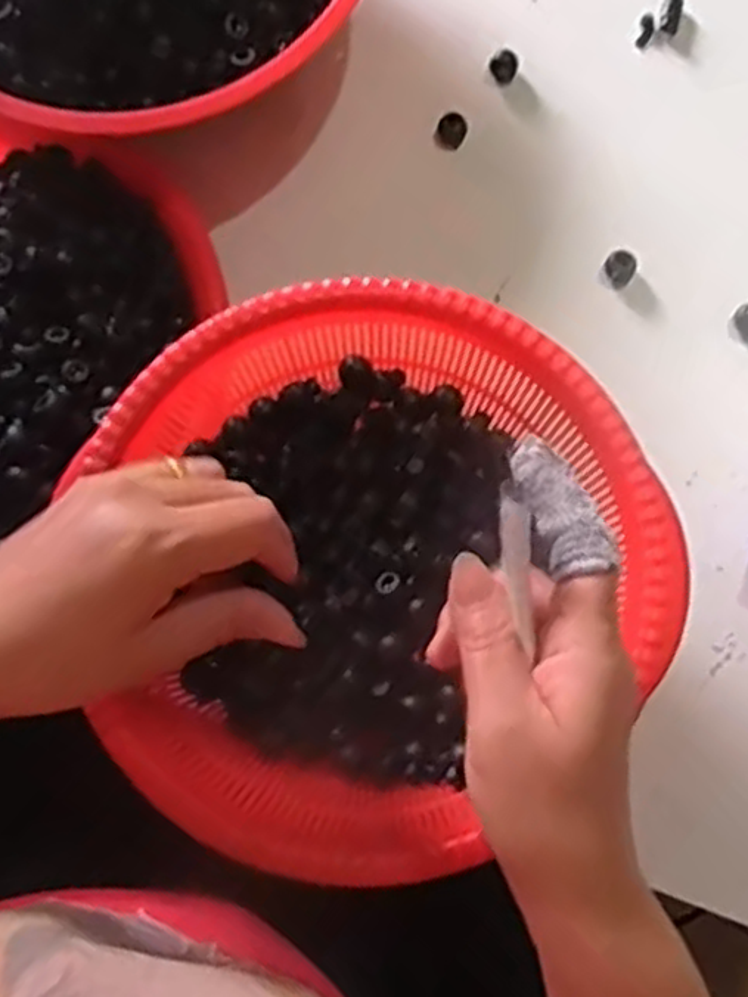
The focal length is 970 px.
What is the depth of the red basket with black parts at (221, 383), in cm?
41.5
